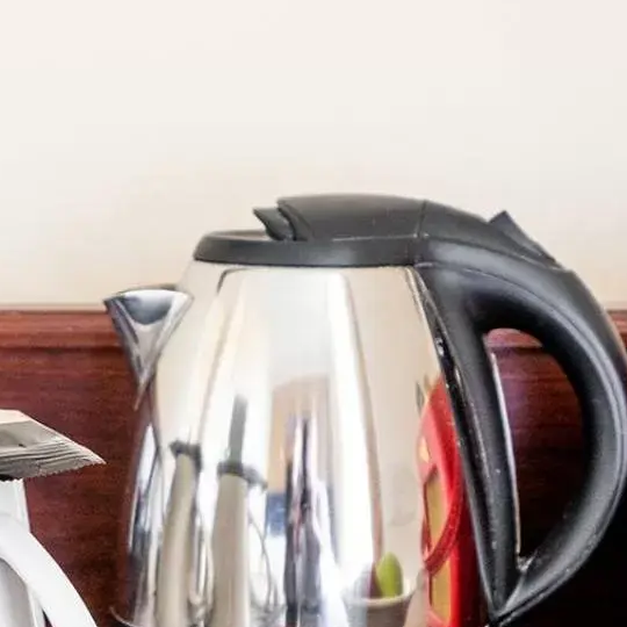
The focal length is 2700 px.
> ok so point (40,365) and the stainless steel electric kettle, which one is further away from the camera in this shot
point (40,365)
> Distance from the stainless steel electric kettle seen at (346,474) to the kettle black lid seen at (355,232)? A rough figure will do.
9 centimeters
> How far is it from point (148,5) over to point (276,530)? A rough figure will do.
28 centimeters
